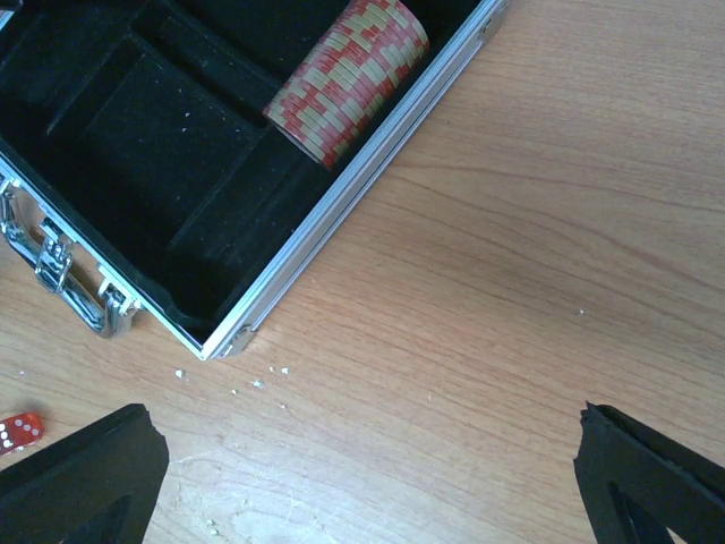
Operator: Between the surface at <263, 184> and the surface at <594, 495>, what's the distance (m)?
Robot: About 0.185m apart.
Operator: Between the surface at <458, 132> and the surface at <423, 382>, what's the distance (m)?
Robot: About 0.117m apart.
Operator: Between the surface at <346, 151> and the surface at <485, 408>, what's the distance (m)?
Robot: About 0.126m apart.
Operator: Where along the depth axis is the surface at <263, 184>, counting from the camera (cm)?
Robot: Its depth is about 21.9cm.
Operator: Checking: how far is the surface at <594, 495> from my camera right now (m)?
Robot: It's roughly 0.087m from the lens.
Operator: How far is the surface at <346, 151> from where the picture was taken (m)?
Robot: The depth is 0.186m.
